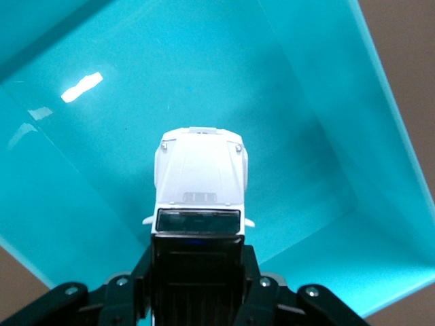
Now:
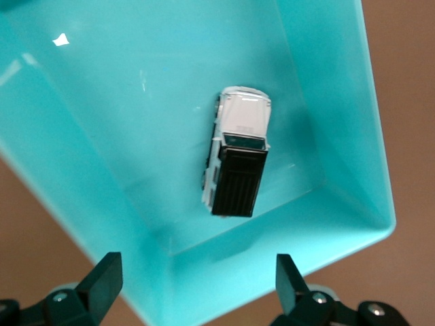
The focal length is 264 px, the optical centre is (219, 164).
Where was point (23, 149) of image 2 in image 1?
[19, 220]
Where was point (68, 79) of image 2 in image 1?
[68, 135]
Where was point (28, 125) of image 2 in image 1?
[26, 192]
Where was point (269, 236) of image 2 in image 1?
[298, 272]
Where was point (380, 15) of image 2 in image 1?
[395, 12]
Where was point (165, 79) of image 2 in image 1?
[163, 119]
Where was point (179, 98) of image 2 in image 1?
hidden
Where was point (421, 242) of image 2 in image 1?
out of view
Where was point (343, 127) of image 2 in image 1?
[366, 146]
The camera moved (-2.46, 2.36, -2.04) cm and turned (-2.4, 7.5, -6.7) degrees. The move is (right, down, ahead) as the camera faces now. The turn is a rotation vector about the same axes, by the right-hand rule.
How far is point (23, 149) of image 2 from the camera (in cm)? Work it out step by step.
In image 1: (19, 220)
Lens distortion: small
Corrected for the turn = (19, 220) rotated by (2.4, -7.5, 6.7) degrees = (-45, 186)
Parallax in x = -45 - 23 = -68 px
Pixels from centre = -45 - 219 = -264 px
Depth = (focal length * move right - pixels from centre * move ahead) / parallax = (264 * (-2.46) - (-264) * (-2.04)) / (-68) = (-649.44 - 538.56) / (-68) = -1188 / (-68) = 17.5 cm
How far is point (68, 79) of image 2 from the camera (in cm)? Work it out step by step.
In image 1: (68, 135)
Lens distortion: small
Corrected for the turn = (68, 135) rotated by (2.4, -7.5, 6.7) degrees = (23, 99)
Parallax in x = 23 - 68 = -45 px
Pixels from centre = 23 - 219 = -196 px
Depth = (focal length * move right - pixels from centre * move ahead) / parallax = (264 * (-2.46) - (-196) * (-2.04)) / (-45) = (-649.44 - 399.84) / (-45) = -1049.28 / (-45) = 23.3 cm
